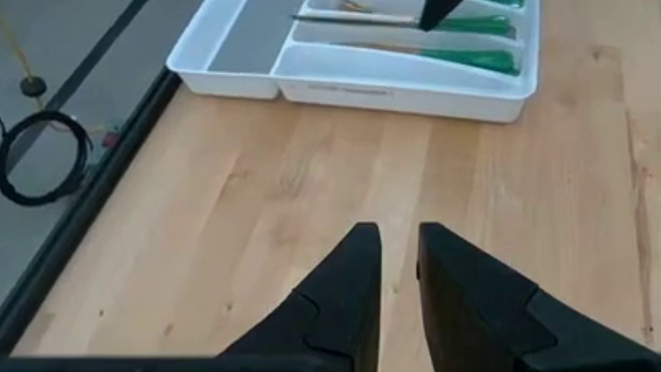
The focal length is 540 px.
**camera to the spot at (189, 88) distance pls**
623mm or so.

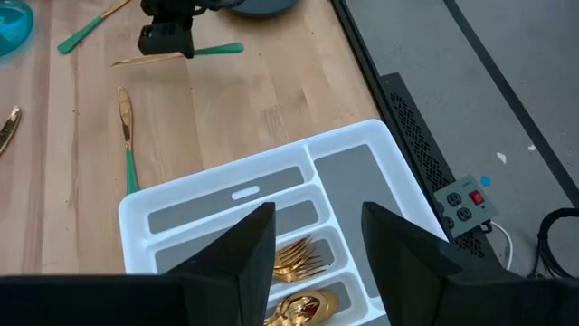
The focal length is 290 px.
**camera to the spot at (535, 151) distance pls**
1428mm or so.

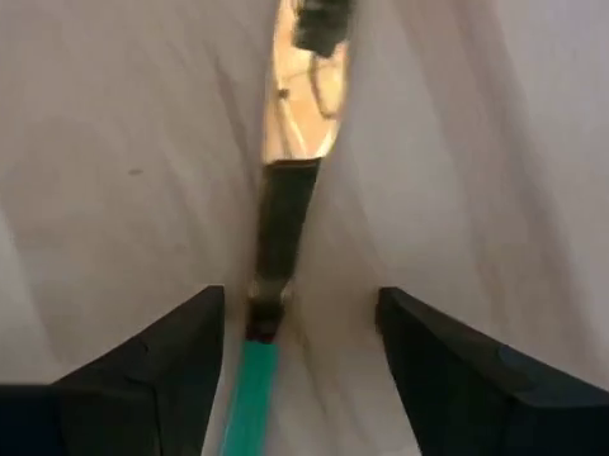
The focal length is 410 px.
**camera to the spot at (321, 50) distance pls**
100mm or so.

